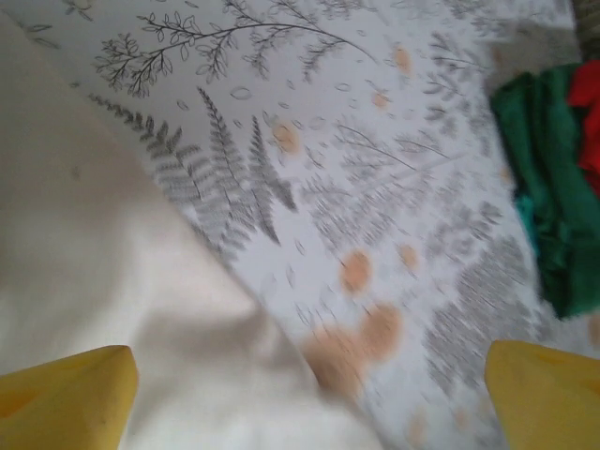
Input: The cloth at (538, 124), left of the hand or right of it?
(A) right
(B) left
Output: (A) right
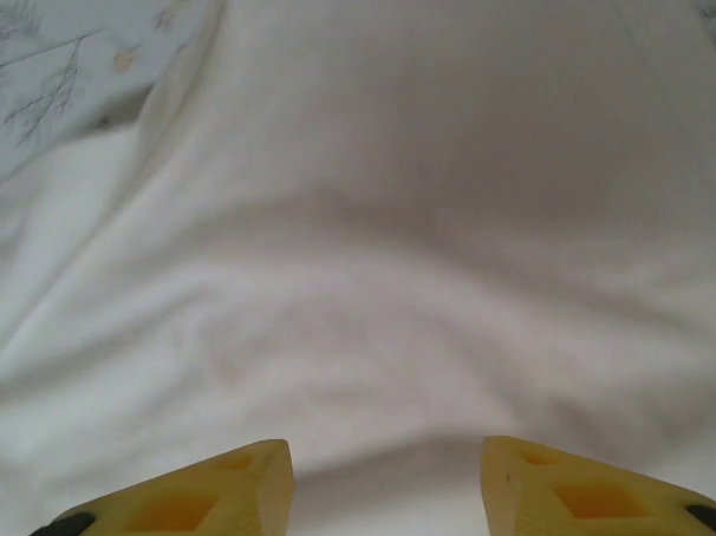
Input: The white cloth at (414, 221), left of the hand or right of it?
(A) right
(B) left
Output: (A) right
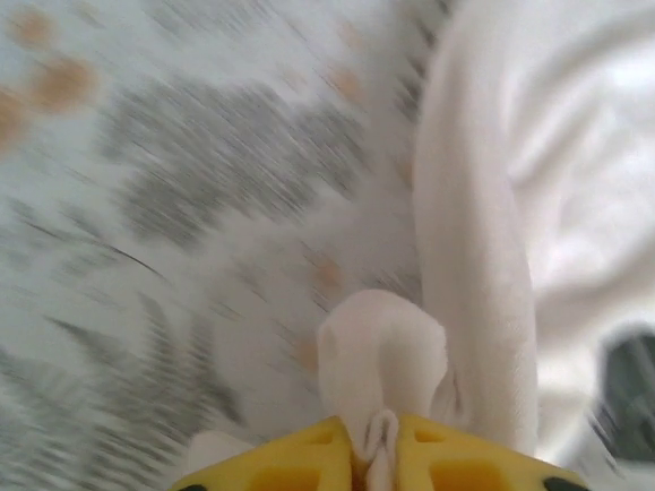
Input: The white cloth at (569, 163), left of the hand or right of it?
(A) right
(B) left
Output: (A) right
